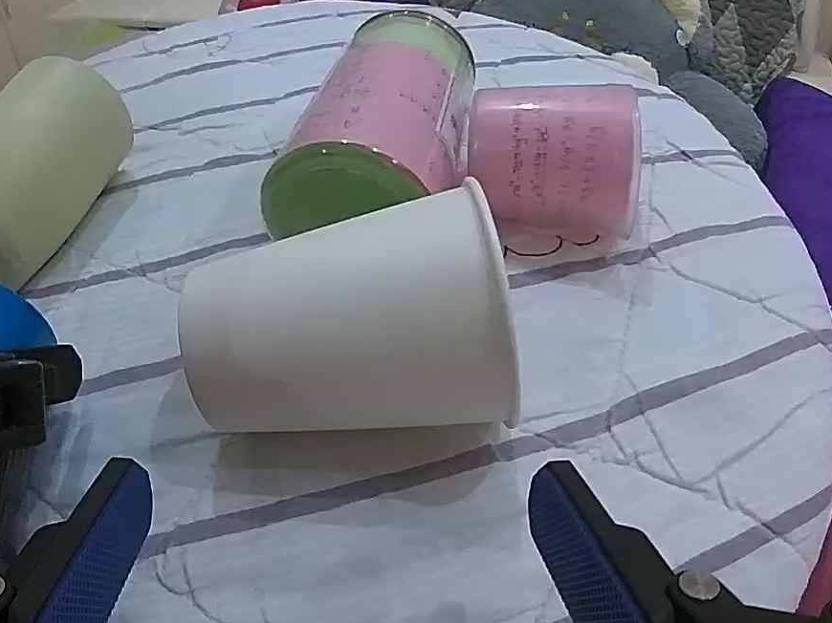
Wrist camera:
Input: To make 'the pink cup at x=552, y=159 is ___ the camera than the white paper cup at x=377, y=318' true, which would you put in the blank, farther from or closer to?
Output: Farther from.
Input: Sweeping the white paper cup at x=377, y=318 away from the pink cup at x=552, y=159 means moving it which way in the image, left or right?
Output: Left.
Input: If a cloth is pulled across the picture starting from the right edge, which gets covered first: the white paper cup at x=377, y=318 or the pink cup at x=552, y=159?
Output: The pink cup.
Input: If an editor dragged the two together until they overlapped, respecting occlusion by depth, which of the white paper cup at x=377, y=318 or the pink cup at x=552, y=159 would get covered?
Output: The pink cup.
